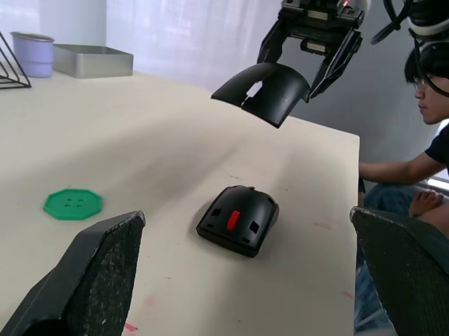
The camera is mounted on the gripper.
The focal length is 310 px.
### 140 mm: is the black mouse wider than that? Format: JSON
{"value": false}

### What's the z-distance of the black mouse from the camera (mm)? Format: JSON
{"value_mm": 265}

